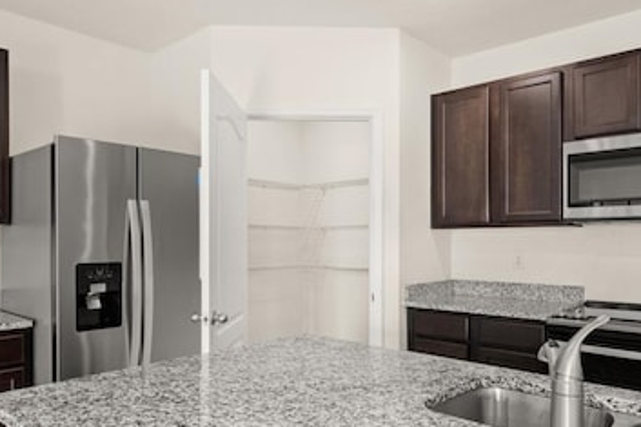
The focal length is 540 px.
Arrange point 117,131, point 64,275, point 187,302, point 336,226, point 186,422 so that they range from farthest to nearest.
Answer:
point 336,226, point 117,131, point 187,302, point 64,275, point 186,422

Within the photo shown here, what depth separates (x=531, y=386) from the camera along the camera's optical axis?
4.29 feet

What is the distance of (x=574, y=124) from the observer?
2.95m

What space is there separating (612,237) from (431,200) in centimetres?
106

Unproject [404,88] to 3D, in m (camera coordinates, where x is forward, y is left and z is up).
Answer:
(3.27, -0.50, 0.74)

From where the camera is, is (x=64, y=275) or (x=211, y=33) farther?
(x=211, y=33)

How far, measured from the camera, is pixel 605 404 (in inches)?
46.6

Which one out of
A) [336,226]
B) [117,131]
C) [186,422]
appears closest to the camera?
[186,422]

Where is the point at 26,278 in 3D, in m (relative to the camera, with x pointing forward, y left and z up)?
(2.58, 1.44, -0.32)

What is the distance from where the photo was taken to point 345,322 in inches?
172

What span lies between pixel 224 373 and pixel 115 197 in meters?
1.45

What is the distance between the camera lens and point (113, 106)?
350 centimetres

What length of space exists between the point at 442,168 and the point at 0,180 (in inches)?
98.0

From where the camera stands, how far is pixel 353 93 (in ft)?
10.6

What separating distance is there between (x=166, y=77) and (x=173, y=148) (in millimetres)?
466

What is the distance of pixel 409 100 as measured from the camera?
131 inches

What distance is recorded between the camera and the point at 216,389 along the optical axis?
127 centimetres

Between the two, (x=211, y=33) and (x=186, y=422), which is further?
(x=211, y=33)

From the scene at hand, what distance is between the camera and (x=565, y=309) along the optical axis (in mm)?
2915

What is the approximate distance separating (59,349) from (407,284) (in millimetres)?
1953

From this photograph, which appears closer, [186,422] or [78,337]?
[186,422]

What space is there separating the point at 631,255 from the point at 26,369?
3.21 m

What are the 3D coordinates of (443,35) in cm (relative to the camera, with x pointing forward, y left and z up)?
(337, -75, 107)
